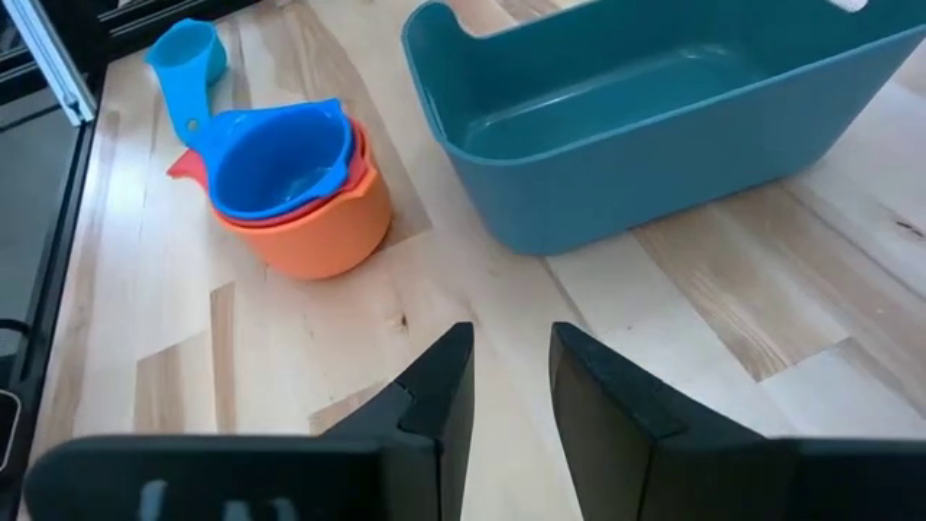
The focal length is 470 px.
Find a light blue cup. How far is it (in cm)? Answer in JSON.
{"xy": [188, 58], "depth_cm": 40.8}
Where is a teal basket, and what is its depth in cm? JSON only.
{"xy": [631, 107], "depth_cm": 27.9}
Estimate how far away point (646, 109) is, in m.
0.277
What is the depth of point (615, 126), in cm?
27.3
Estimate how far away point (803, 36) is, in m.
0.238
